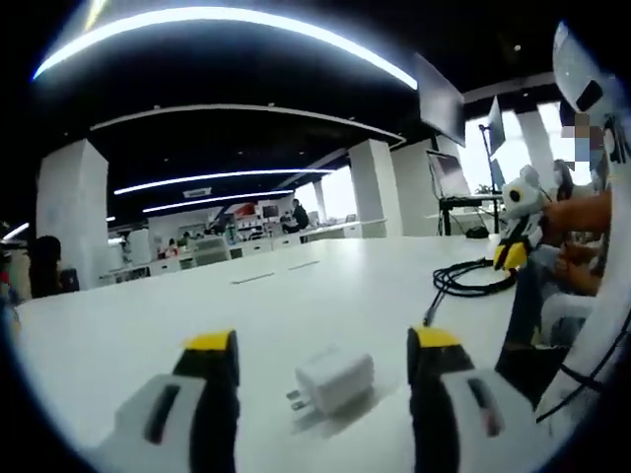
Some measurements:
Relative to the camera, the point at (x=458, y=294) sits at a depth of 0.3 meters.
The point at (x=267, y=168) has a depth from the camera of 5.1 meters.
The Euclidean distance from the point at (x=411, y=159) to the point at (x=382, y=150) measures 0.8 meters.
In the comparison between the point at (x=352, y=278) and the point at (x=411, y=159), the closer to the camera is the point at (x=352, y=278).
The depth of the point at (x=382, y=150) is 4.4 meters.
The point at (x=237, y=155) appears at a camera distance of 4.1 meters.
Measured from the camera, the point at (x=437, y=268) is 0.5 meters away.
